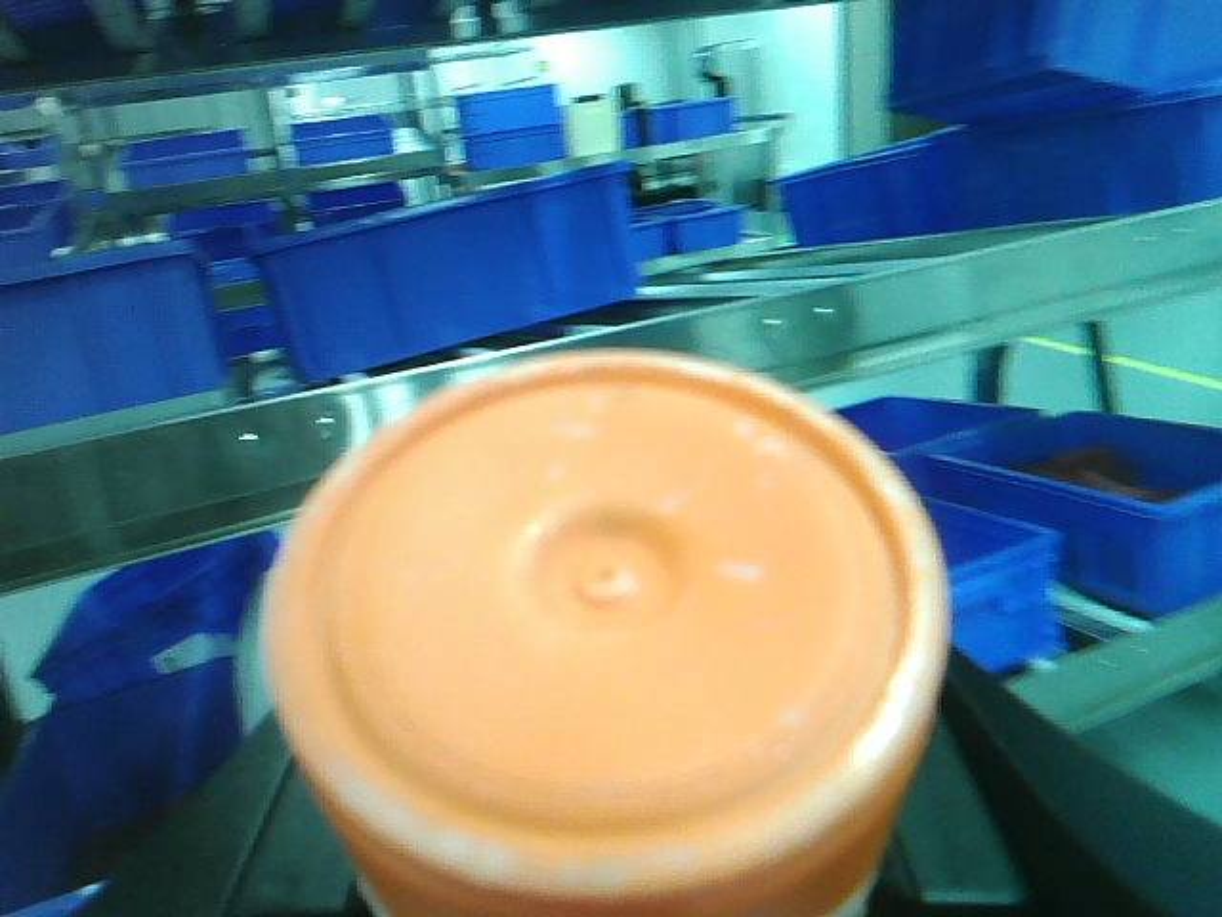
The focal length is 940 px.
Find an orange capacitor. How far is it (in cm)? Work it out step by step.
Position in the image: (608, 619)
Opposite edges: (262, 634), (946, 634)
Apparent span = 946 - 262 = 684 px
True span ≈ 5.7 cm
Distance from the camera = focal length × true span / apparent span = 940 × 5.7 / 684 = 7.8 cm
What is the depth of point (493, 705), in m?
0.073
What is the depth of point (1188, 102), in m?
1.101
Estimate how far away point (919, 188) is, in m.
1.464
